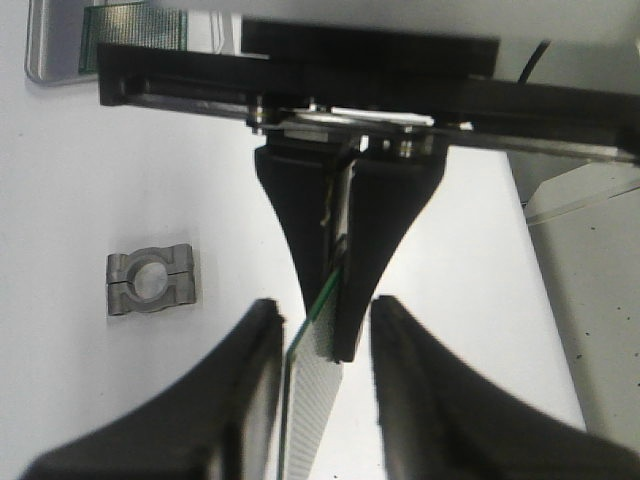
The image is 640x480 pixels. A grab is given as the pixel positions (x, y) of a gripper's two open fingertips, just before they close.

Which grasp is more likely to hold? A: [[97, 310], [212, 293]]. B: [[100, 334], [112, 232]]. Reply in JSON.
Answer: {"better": "A", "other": "slips"}

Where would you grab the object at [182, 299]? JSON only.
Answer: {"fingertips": [[151, 234], [155, 331]]}

